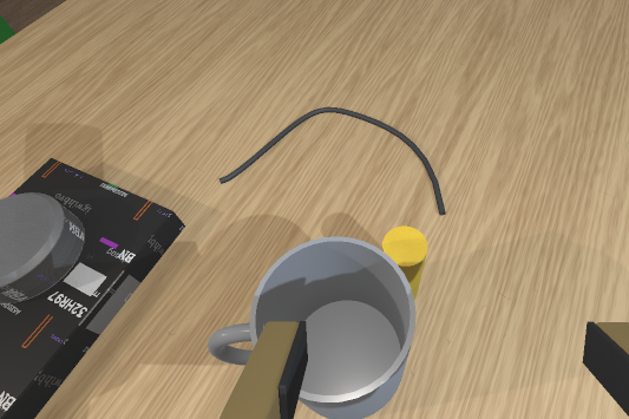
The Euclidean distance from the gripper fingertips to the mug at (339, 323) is 17.0 cm.
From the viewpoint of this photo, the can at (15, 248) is 29.3 cm away.
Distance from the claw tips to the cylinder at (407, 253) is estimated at 11.0 cm.
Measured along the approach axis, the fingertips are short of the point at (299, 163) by 26.4 cm.
